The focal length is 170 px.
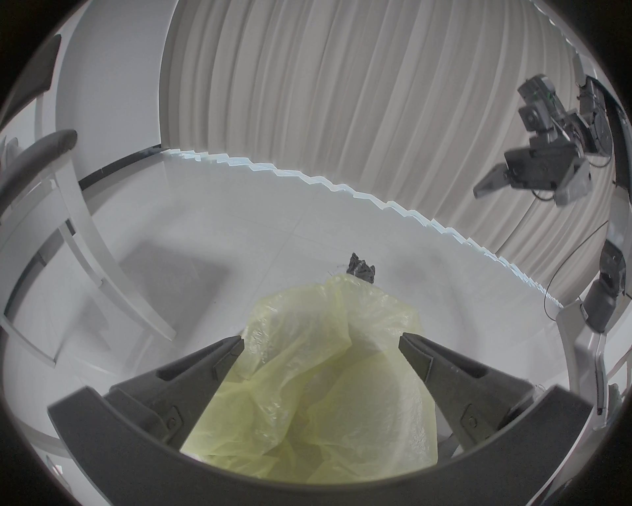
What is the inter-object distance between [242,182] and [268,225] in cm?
47.8

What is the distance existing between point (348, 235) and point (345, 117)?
30.51 inches

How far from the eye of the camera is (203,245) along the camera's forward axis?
1.752 feet

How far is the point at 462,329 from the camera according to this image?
1.707 ft

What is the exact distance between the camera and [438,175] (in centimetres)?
91.2

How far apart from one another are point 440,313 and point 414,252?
352mm

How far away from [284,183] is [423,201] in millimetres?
968

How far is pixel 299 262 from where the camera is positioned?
0.585 meters

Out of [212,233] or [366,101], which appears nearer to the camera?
[212,233]

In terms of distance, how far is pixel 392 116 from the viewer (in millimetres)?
792

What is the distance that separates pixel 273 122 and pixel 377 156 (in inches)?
29.83

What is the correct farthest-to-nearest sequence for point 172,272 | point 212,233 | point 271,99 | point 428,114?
1. point 271,99
2. point 428,114
3. point 212,233
4. point 172,272

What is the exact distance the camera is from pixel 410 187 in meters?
1.033

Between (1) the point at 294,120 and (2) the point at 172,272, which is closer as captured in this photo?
(2) the point at 172,272

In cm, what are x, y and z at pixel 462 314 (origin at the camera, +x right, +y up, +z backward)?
(63.5, -26.7, -57.4)

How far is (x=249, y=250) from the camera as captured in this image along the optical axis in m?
0.570

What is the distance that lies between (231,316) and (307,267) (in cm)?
28.9

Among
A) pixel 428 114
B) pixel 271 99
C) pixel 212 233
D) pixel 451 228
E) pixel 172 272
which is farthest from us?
pixel 451 228

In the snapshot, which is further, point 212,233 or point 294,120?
point 294,120

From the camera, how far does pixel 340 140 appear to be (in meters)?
0.981

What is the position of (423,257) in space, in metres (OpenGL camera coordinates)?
(0.561, -0.018, -0.804)

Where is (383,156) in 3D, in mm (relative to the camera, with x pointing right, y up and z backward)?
(433, 631, -974)

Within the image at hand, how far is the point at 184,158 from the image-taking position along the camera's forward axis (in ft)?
3.695
